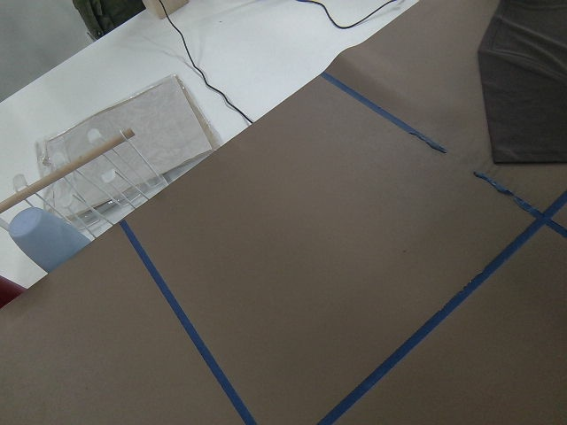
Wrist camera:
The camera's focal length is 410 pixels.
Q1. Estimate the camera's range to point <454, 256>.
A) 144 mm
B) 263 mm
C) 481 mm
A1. C) 481 mm

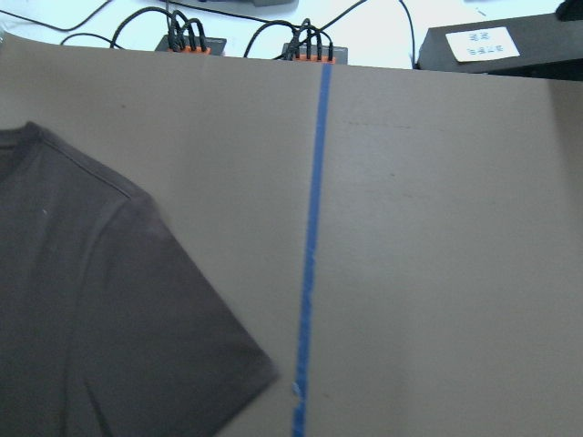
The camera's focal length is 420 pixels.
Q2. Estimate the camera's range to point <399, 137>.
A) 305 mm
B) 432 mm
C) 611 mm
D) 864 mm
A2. B) 432 mm

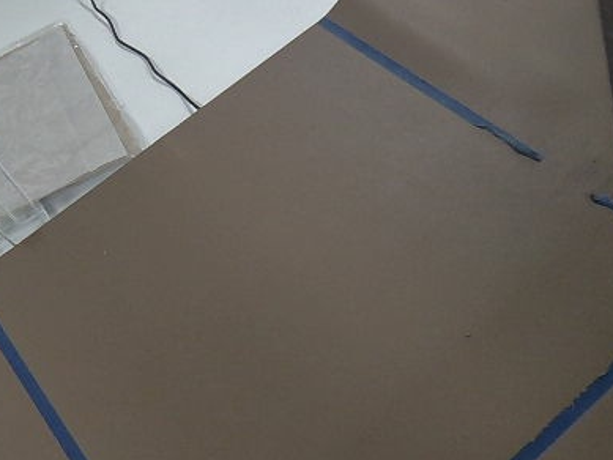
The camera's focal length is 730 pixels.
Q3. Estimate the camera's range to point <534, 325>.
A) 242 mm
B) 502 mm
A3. B) 502 mm

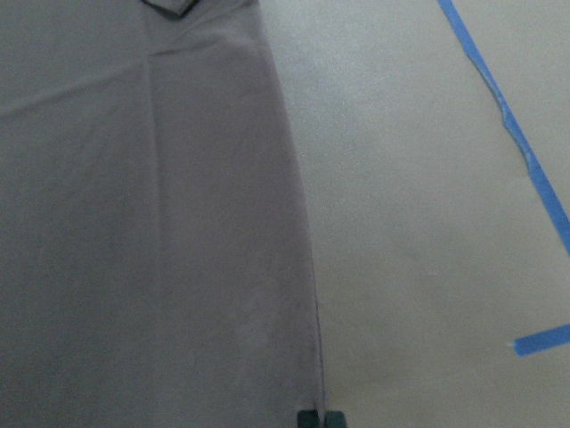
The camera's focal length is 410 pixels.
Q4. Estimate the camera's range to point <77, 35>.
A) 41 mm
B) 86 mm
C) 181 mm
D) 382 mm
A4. D) 382 mm

